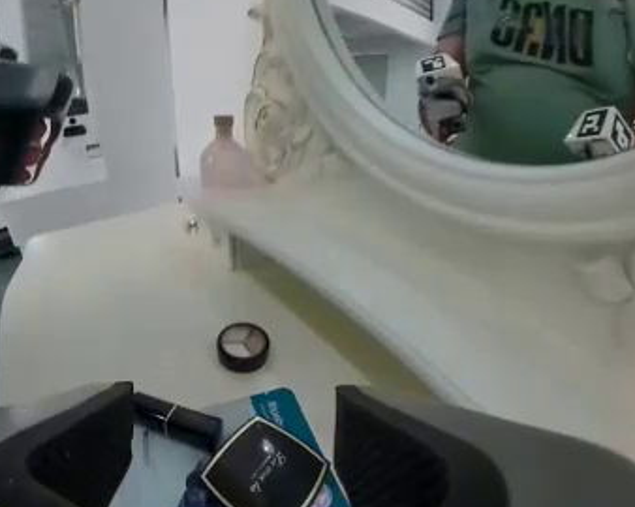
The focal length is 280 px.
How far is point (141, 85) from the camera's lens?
68.0 cm

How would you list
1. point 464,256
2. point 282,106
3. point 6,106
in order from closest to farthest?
1. point 6,106
2. point 464,256
3. point 282,106

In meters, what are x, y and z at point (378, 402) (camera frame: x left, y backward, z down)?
(-0.019, -0.076, 0.041)

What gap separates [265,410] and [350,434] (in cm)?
15.9

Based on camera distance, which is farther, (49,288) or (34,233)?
(34,233)

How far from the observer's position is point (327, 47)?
0.979 ft

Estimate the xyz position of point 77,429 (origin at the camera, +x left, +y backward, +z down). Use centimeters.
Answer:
(5.5, -4.6, 4.5)

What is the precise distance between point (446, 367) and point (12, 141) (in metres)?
0.333

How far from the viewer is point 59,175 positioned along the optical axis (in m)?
0.760

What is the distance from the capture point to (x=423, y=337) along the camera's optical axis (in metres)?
0.191

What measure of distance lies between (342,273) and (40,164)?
27.0cm

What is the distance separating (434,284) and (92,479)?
0.844 feet

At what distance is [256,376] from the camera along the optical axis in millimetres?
242

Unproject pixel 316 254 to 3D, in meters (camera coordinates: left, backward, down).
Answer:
(0.001, -0.264, 0.001)

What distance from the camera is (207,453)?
0.554 ft

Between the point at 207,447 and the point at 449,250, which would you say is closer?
the point at 207,447

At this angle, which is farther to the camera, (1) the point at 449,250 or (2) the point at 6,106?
(1) the point at 449,250

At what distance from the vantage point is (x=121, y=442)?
63mm

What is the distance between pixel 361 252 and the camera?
27.7cm

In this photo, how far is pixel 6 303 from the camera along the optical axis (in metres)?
0.222

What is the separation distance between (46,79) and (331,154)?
0.961 ft

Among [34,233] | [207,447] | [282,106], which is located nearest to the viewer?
[207,447]

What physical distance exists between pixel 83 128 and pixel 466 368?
2.352 metres
